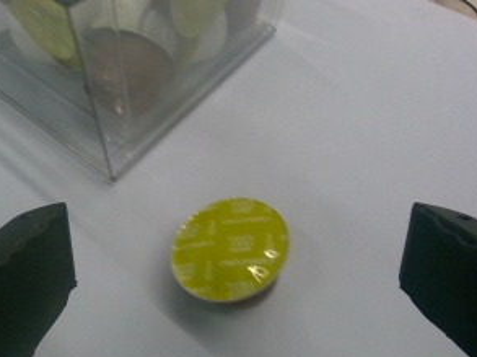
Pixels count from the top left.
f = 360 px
Vertical direction of the box seen at 105,74 from the yellow-green capsule in the frame: up
The side of the image the yellow-green capsule must move toward to reach the box seen at 105,74 is the left.
